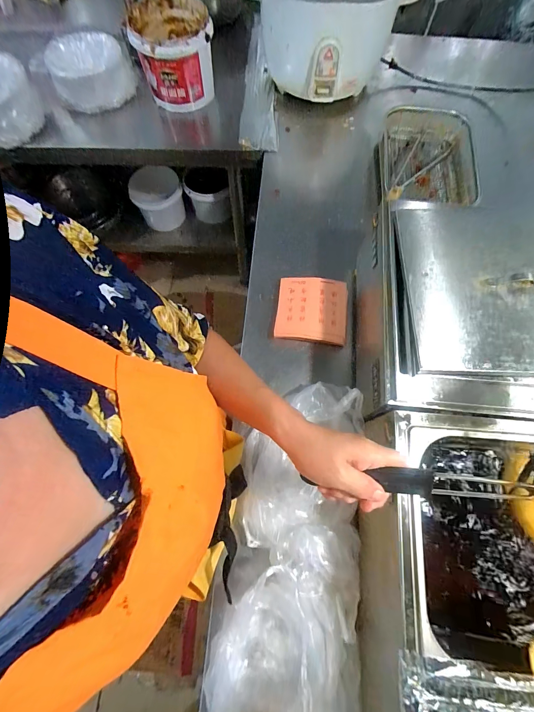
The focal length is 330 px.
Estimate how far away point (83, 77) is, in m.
0.839
